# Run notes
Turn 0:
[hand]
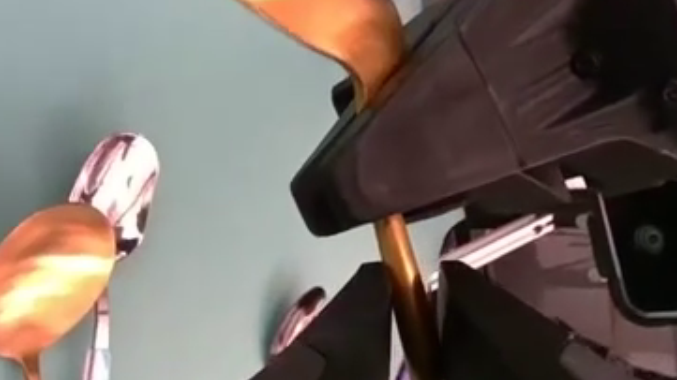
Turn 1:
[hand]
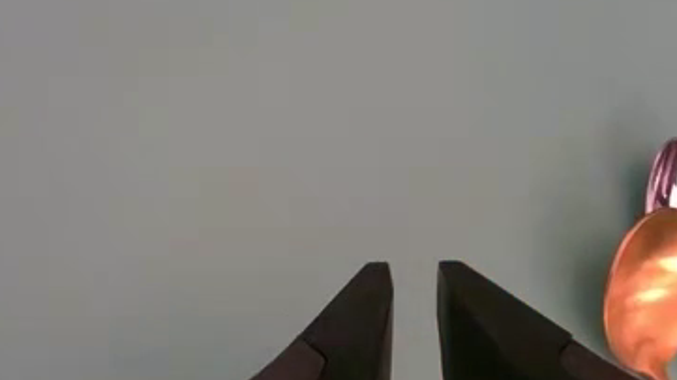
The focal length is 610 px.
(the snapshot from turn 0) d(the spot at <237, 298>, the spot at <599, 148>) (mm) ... 227
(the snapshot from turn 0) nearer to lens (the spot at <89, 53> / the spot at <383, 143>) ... spot at <383, 143>
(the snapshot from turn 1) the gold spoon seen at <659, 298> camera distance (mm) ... 175
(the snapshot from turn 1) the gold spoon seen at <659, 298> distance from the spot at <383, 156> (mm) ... 91
